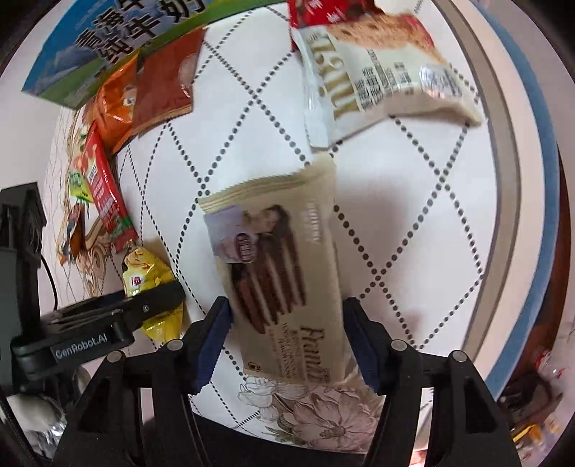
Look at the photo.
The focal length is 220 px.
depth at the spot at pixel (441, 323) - 3.4 in.
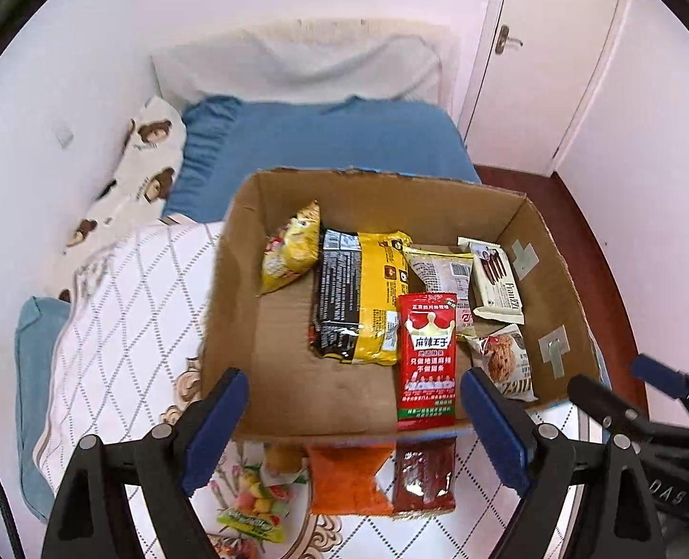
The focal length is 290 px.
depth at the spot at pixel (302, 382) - 10.1 in.
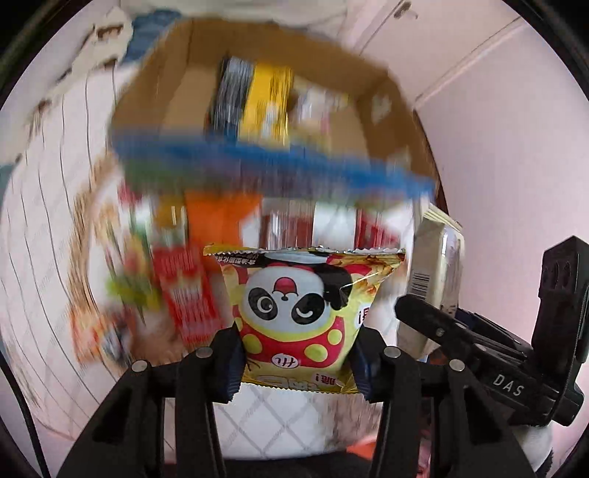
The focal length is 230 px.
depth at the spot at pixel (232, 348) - 3.2 in.
